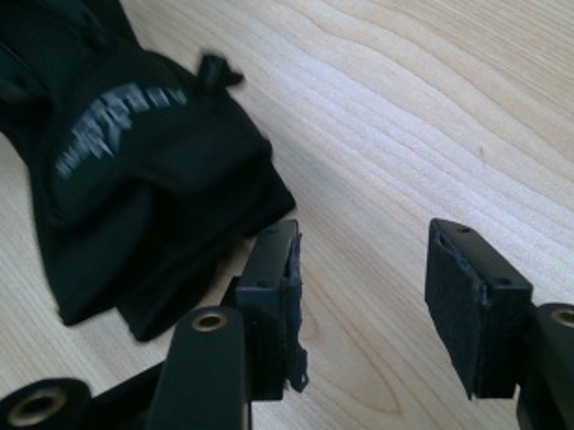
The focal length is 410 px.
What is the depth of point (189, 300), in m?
0.157
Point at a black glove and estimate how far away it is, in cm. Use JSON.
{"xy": [144, 151], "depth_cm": 12.2}
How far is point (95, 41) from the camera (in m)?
0.136
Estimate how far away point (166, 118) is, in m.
0.126
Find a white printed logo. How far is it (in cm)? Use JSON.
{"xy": [103, 123], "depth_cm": 12.4}
